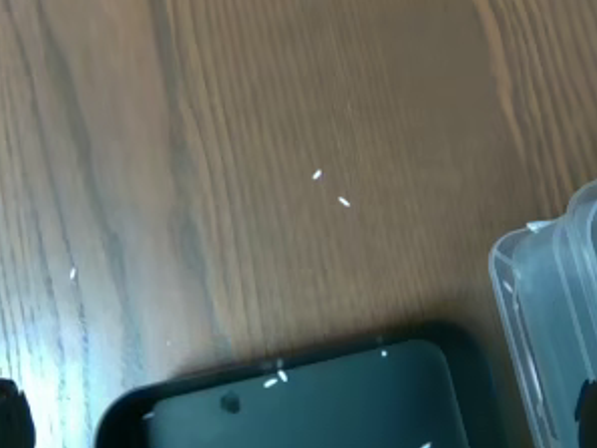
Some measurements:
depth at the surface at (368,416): 13.4 inches
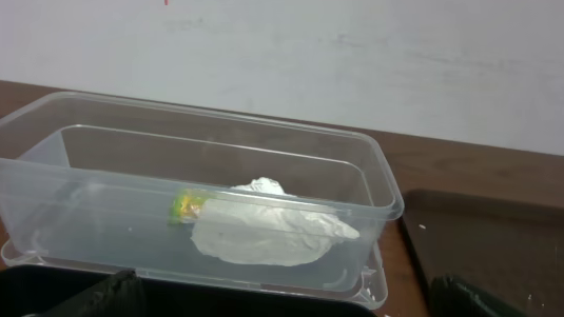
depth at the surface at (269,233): 10.3 inches
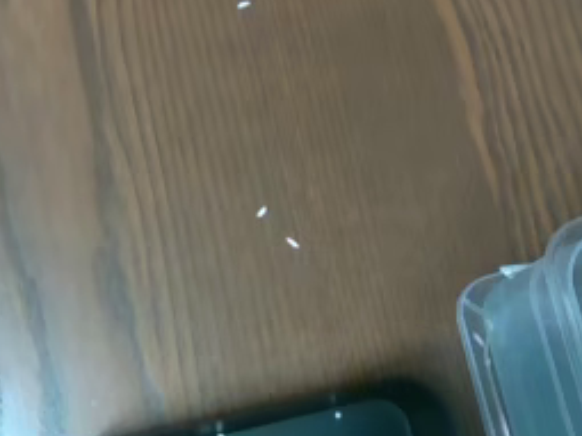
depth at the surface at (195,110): 14.5 inches
